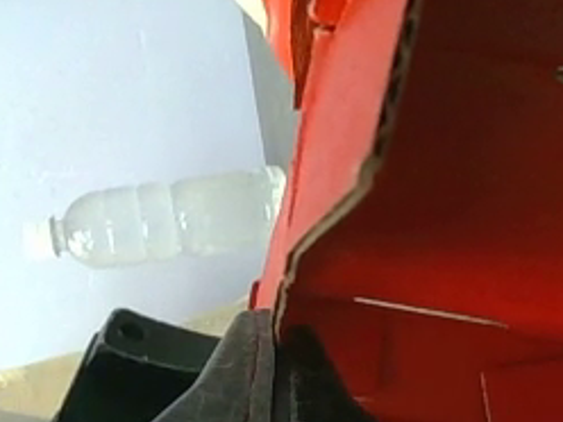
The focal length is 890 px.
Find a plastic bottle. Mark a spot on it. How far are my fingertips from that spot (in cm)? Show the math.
Where the fingertips would meet: pixel (275, 340), depth ≈ 14.9 cm
Plastic bottle: pixel (200, 216), depth ≈ 69.0 cm
Ahead = object depth - fingertip depth = 69.0 - 14.9 = 54.1 cm
Right of the fingertips ≈ -6.8 cm
Down from the fingertips ≈ -3.1 cm
Total distance = √(ahead² + right² + down²) = √(54.1² + (-6.8)² + (-3.1)²) = 54.6 cm
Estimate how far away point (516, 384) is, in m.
0.192
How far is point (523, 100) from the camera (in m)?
0.095
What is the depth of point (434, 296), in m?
0.174
